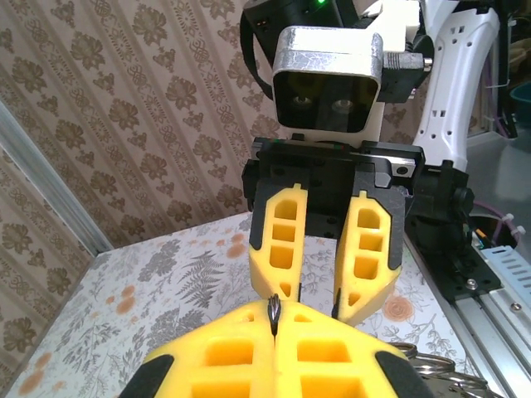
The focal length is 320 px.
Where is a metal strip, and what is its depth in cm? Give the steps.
Position in the image: (15, 141)
Opposite edges: (37, 190), (57, 174)
Apparent span = √((57 - 37)² + (190 - 174)²) = 26 px
Physical span ≈ 5.8 cm
Depth = focal length × physical span / apparent span = 320 × 5.8 / 26 = 71.4 cm
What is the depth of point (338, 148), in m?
0.181
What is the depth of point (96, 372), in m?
0.514
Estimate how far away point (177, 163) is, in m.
0.767
